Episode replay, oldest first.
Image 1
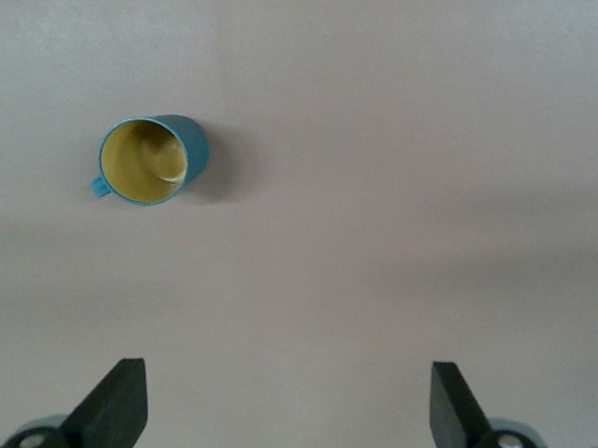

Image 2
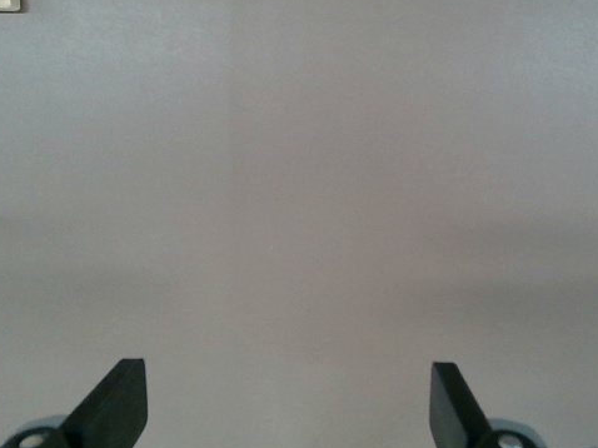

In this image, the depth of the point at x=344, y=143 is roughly 21.2 in.
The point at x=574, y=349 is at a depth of 22.7 in.
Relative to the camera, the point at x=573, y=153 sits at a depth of 20.5 in.
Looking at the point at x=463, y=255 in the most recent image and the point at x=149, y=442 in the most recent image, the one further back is the point at x=149, y=442 in the most recent image.
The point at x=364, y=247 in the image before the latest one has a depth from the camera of 22.0 in.
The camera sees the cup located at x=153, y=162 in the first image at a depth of 21.1 in.
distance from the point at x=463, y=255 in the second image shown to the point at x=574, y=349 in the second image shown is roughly 7.3 in
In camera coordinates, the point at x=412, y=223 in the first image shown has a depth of 21.5 in.
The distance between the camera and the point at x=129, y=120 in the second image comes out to 21.8 in.
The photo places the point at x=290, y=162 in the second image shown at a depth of 21.6 in.
